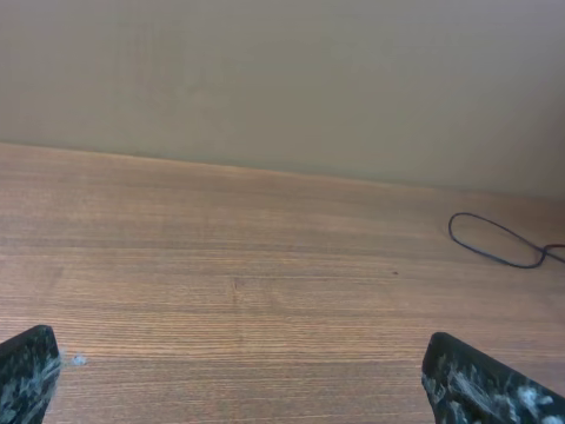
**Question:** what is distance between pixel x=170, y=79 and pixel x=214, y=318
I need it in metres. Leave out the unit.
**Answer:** 0.374

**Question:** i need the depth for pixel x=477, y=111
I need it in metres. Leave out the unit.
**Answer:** 0.684

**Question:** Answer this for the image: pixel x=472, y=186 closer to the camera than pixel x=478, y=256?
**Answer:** Nope.

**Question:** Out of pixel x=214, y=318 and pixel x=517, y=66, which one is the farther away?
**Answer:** pixel x=517, y=66

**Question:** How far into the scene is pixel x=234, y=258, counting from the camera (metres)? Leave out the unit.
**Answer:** 0.412

